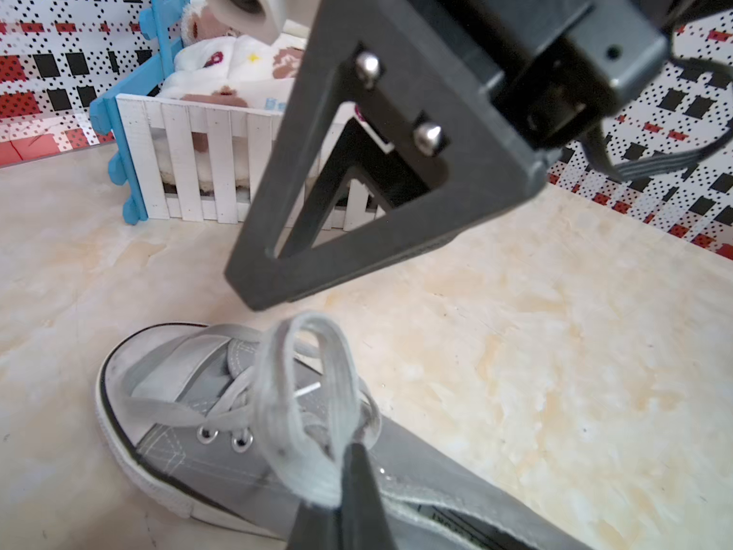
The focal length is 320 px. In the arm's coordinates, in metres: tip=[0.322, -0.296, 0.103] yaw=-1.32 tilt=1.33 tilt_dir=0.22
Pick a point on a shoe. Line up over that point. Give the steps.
Shoe: at (231, 410)
Where the gripper would land: (313, 548)
Offset right in the image ≈ -0.044 m
Offset up in the image ≈ 0.037 m
Image right, in the arm's axes = (cos(yaw), sin(yaw)) = (cos(-1.32), sin(-1.32)) = (0.248, -0.969)
Image up, in the arm's axes = (-sin(yaw), cos(yaw)) = (0.969, 0.248)
Move = offset right × image right + offset up × image up = -0.044 × (0.248, -0.969) + 0.037 × (0.969, 0.248) = (0.025, 0.052) m
New position = tip + move = (0.322, -0.296) + (0.025, 0.052) = (0.347, -0.244) m
Length of the move = √(0.025² + 0.052²) = 0.058 m
Lined up to begin with (within 0.02 m)? 0.058 ≥ 0.02, so no
